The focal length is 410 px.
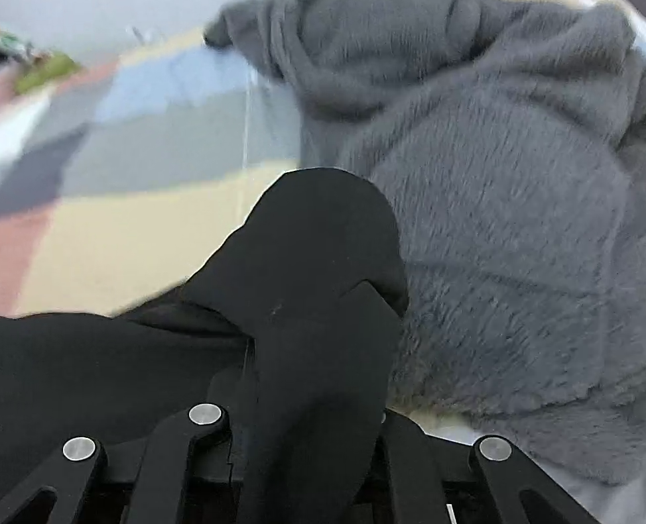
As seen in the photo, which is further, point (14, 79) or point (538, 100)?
point (14, 79)

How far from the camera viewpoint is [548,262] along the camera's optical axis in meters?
0.171

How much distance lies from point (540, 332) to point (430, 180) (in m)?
0.100

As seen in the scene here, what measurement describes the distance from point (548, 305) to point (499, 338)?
28 millimetres

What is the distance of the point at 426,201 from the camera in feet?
0.700

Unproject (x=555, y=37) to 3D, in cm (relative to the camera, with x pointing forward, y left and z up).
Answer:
(22.7, -17.5, 15.7)

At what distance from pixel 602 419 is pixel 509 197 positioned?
127 mm

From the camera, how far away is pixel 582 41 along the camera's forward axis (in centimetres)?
21.5

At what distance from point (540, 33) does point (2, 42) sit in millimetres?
1881

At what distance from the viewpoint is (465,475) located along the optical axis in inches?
2.73

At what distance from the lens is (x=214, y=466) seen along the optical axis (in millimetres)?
71

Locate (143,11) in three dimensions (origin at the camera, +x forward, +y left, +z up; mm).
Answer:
(1238, 677, 964)

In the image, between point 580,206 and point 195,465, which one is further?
point 580,206

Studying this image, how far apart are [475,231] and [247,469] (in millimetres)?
159

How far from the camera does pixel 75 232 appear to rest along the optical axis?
364 millimetres

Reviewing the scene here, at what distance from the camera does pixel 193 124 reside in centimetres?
42.9

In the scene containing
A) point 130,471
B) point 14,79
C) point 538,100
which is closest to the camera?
point 130,471

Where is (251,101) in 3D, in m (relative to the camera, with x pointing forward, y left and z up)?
(0.432, 0.079, 0.182)

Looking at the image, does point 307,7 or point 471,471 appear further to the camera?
point 307,7

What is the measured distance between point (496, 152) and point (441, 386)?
0.124 meters

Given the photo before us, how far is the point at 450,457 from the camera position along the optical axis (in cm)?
7.5

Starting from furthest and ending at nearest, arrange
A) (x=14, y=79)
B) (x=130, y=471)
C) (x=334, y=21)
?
(x=14, y=79)
(x=334, y=21)
(x=130, y=471)

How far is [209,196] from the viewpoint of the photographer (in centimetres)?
35.4
